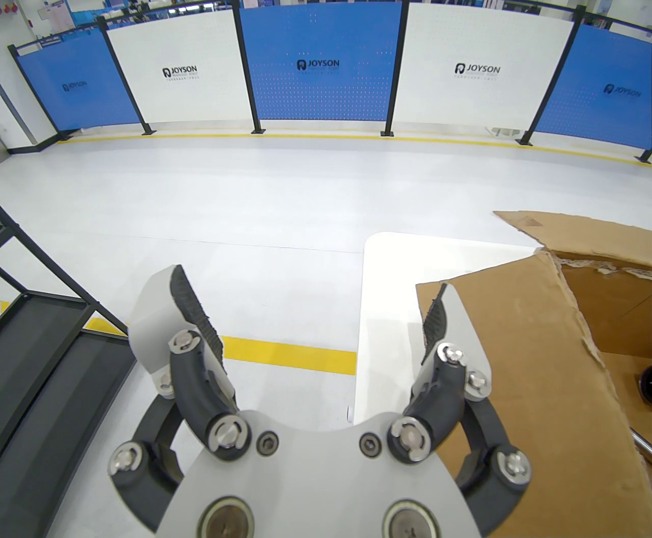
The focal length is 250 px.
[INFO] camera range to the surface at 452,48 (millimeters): 2028
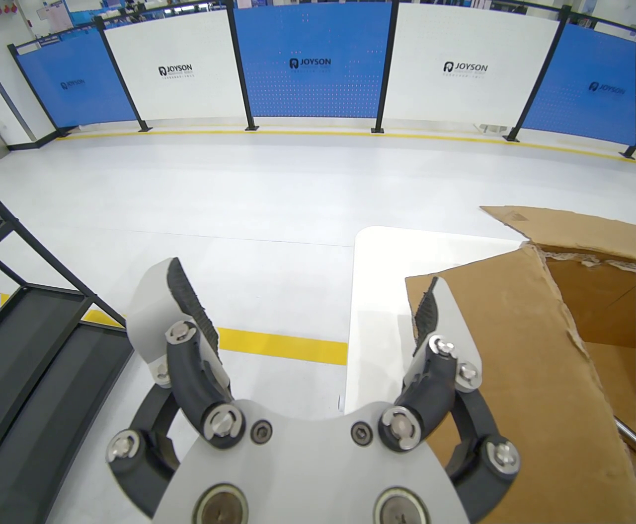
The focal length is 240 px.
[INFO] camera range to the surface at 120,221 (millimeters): 1649
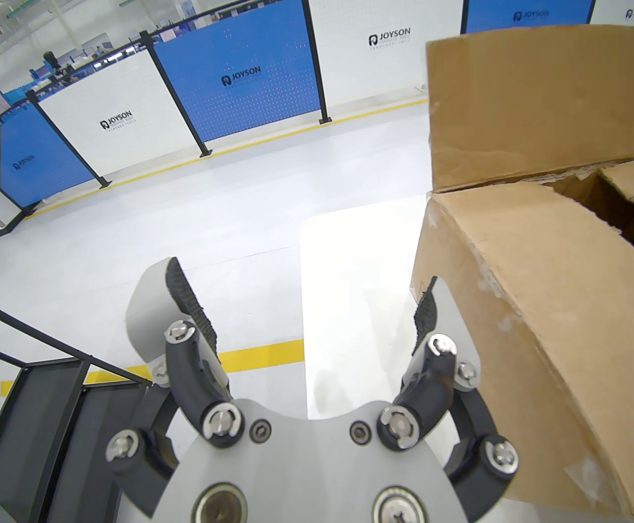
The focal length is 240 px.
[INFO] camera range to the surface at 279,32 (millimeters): 2071
